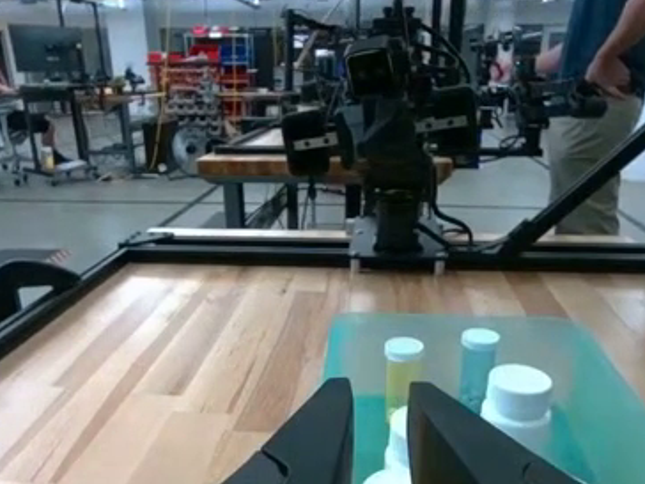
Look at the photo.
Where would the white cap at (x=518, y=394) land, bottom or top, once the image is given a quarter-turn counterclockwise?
Top
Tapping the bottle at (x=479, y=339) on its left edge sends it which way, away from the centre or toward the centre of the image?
Away from the centre
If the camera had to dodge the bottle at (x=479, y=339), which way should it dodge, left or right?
Left
